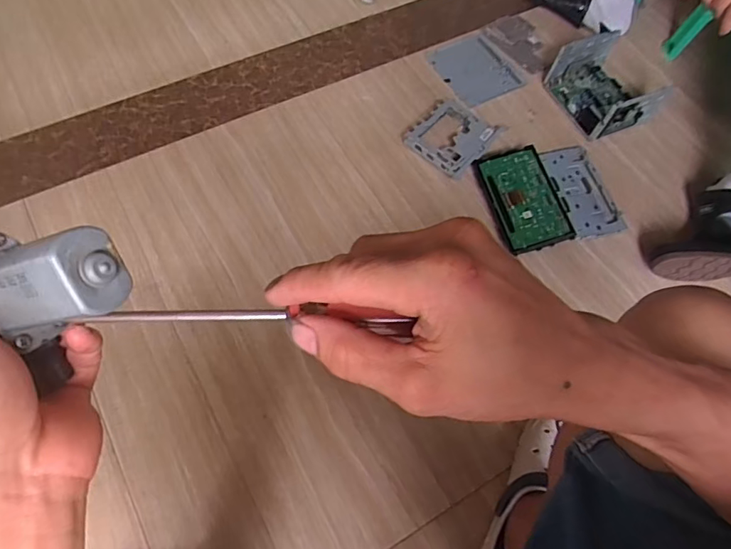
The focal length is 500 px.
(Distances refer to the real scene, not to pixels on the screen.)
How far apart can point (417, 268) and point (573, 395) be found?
8.8cm

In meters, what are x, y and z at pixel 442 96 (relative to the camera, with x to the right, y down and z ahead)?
(0.154, -0.355, 1.002)

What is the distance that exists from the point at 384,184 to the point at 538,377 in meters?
0.746

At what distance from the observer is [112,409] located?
2.407 feet

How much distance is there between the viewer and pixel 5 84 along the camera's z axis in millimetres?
974

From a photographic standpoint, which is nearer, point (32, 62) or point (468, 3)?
point (32, 62)

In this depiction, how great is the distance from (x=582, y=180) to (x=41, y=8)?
1163mm

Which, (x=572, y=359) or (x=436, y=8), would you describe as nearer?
(x=572, y=359)

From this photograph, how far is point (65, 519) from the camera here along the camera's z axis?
21.6 centimetres

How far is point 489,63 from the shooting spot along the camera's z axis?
1028 mm

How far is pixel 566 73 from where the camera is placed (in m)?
0.983

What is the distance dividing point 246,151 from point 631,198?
0.719 metres

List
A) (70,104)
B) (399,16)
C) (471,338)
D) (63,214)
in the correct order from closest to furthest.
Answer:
(471,338), (63,214), (70,104), (399,16)

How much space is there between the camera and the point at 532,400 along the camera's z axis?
0.685 ft

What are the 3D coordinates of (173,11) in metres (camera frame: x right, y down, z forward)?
(-0.415, -0.567, 1.084)

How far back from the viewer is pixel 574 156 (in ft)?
3.041

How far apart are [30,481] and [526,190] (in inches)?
32.49

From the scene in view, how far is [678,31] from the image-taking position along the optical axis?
0.968m

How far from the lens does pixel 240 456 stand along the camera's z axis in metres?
0.717

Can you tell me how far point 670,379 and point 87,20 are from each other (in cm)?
125.5

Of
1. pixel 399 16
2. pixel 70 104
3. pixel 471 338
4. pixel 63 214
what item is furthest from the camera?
pixel 399 16

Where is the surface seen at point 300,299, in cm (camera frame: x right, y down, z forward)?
(-2.8, 1.1, 22.0)

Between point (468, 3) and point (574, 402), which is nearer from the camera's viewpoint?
point (574, 402)
